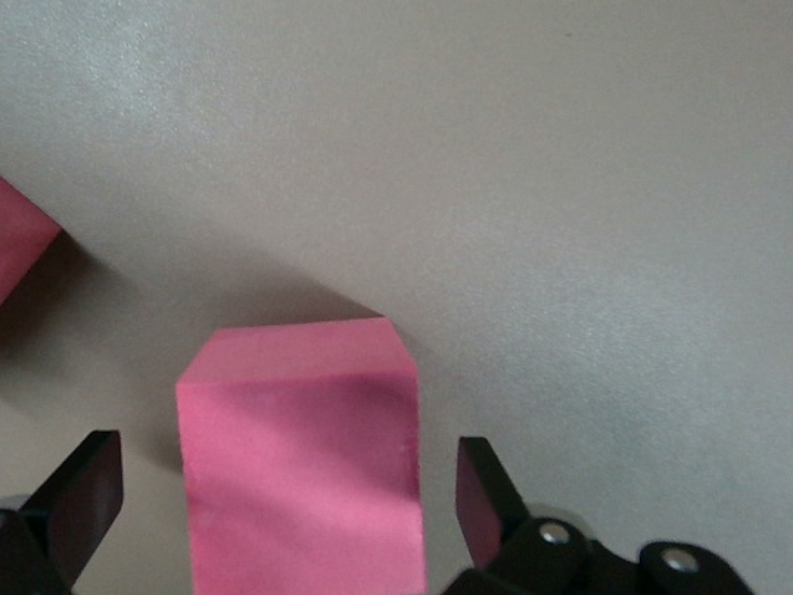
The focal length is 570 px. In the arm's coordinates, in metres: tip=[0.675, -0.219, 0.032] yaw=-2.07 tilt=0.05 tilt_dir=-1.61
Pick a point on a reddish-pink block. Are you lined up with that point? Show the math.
Reddish-pink block: pixel (299, 416)
Where the gripper would land: (290, 465)
Offset right in the picture ~ 0.003 m
Offset up in the picture ~ 0.023 m
Picture right, in the arm's axes = (cos(yaw), sin(yaw)) = (cos(-2.07), sin(-2.07)) = (-0.479, -0.878)
Picture up, in the arm's axes = (-sin(yaw), cos(yaw)) = (0.878, -0.479)
Move = offset right * picture right + offset up * picture up = 0.003 * (-0.479, -0.878) + 0.023 * (0.878, -0.479) = (0.019, -0.014) m
Target = tip + move = (0.675, -0.219) + (0.019, -0.014) = (0.694, -0.233) m
Distance to move = sqrt(0.019**2 + (-0.014)**2) = 0.024 m
Lined up (within 0.02 m)? 0.024 >= 0.02, so no
